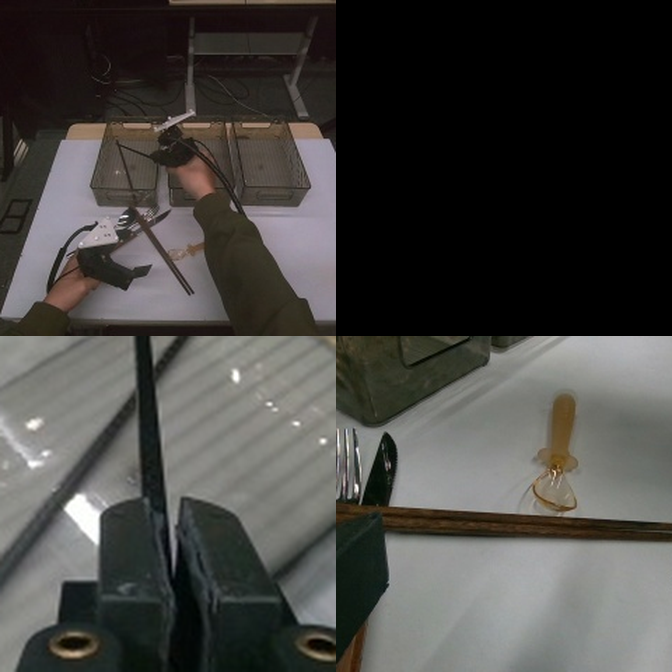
**Question:** I'd like the distance from the camera to pixel (x=107, y=643). Tell me briefly.
**Answer:** Somewhere near 6.9 cm.

**Question:** is pixel (x=4, y=651) behind pixel (x=59, y=337) depth-wise
Write 1 for yes and 0 for no.
**Answer:** 0

**Question:** Which one is less deep in the scene, pixel (x=217, y=417) or pixel (x=295, y=601)? Answer in a sentence.
**Answer:** That would be pixel (x=295, y=601).

**Question:** From this vantage point, how far off is pixel (x=206, y=437)? Tell me briefly.
**Answer:** Approximately 24.6 cm.

**Question:** What depth would a depth sensor at the camera report for pixel (x=273, y=348)? Answer in a sentence.
**Answer:** It's about 27.4 cm away.

**Question:** dist pixel (x=4, y=651) to pixel (x=295, y=601)? Tell me briefly.
**Answer:** Around 9.9 cm, point to point.

